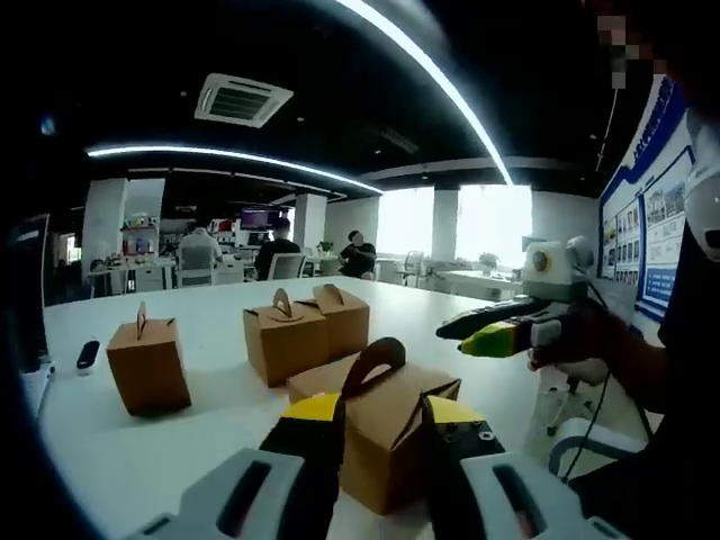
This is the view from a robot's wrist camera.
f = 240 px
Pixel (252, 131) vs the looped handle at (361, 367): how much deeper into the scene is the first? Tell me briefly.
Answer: Around 2.34m, I think.
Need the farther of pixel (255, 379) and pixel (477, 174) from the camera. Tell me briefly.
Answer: Pixel (477, 174).
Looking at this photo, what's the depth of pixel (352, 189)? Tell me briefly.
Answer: Around 5.57m.
